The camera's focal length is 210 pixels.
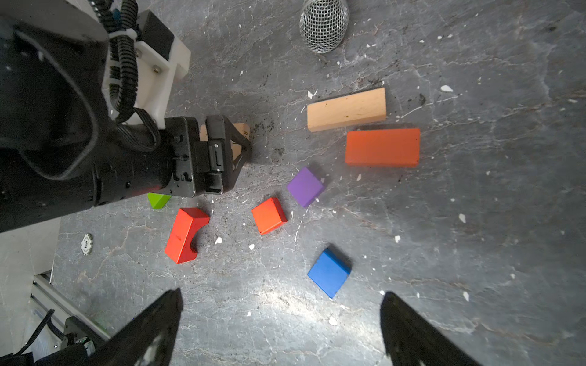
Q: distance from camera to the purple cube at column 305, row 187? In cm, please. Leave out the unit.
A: 21.2
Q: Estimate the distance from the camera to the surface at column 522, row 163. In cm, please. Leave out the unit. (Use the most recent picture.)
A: 15.5
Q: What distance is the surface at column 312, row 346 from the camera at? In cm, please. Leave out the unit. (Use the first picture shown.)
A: 20.7
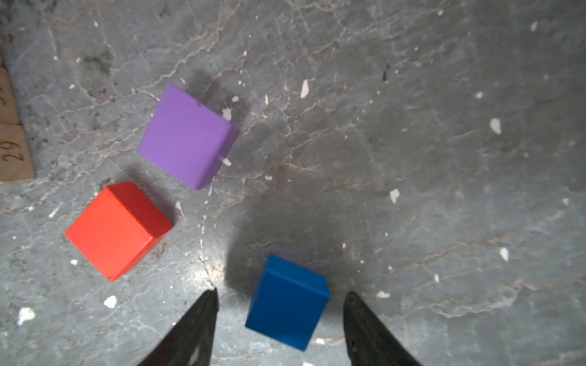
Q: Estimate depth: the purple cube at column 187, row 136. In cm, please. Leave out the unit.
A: 8.2
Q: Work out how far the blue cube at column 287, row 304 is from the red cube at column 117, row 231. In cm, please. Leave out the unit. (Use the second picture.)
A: 8.0
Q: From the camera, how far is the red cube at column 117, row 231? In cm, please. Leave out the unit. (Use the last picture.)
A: 8.9
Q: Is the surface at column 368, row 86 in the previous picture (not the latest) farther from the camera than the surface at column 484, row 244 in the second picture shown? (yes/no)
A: Yes
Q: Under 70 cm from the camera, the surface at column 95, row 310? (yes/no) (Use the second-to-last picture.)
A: Yes
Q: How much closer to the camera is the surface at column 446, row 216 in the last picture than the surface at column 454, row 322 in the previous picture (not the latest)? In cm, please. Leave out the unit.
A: 6.6
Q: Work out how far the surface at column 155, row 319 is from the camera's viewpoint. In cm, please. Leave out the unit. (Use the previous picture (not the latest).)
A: 7.2
